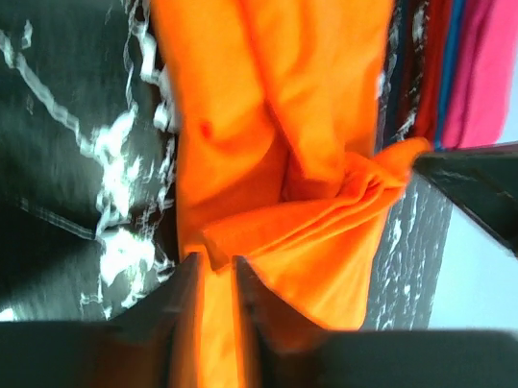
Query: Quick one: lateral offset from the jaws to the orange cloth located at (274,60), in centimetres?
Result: Right: 2.5 cm
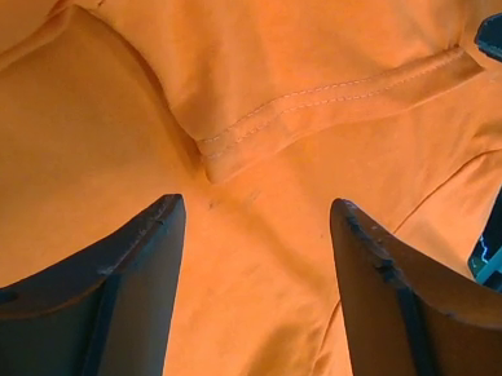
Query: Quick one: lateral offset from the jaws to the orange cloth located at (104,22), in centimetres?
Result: Left: 4.3 cm
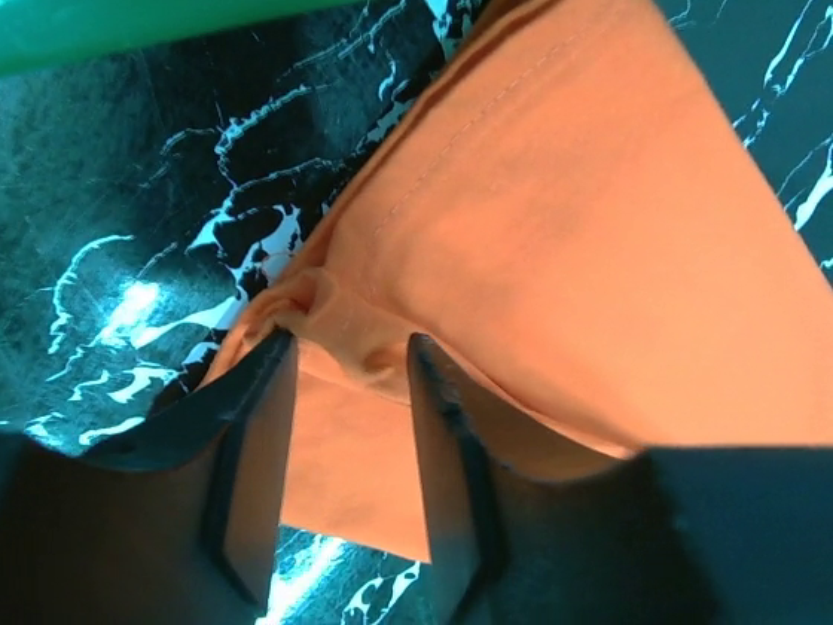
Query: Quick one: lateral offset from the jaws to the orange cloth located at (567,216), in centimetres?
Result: Right: 6.6 cm
